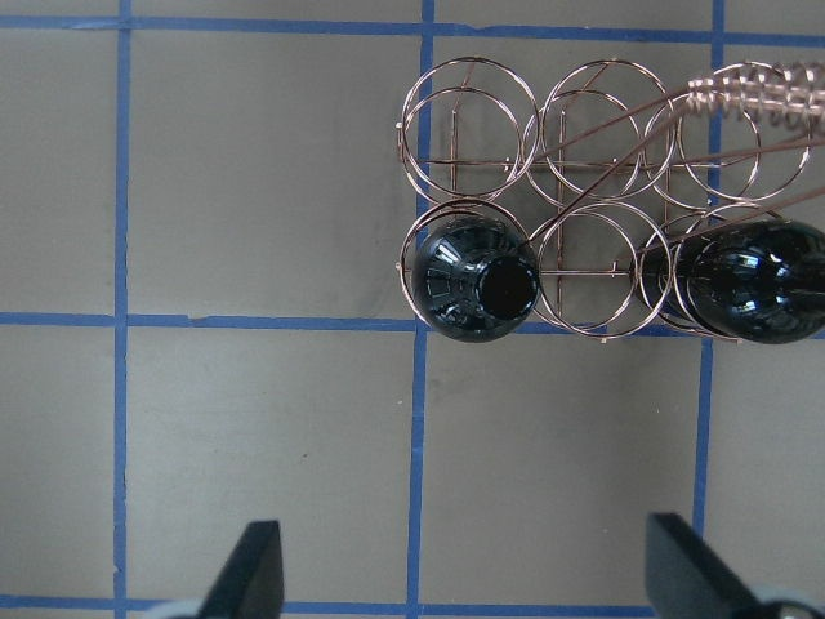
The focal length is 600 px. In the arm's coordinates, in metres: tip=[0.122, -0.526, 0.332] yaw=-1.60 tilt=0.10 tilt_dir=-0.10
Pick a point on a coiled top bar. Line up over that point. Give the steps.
Coiled top bar: pixel (786, 96)
Where the gripper would land: (429, 383)
Gap right in the picture ≈ 0.092 m
Gap up in the picture ≈ 0.116 m
Picture right, in the arm's axes = (cos(yaw), sin(yaw)) = (cos(-1.60), sin(-1.60)) = (-0.029, -1.000)
Picture up, in the arm's axes = (-sin(yaw), cos(yaw)) = (1.000, -0.029)
Move = gap right · picture right + gap up · picture up = 0.092 · (-0.029, -1.000) + 0.116 · (1.000, -0.029) = (0.113, -0.095) m
Goal = tip + move = (0.122, -0.526) + (0.113, -0.095) = (0.235, -0.621) m
Distance to move = √(0.113² + (-0.095)²) = 0.148 m
Lined up already (within 0.02 m)? 0.148 ≥ 0.02, so no
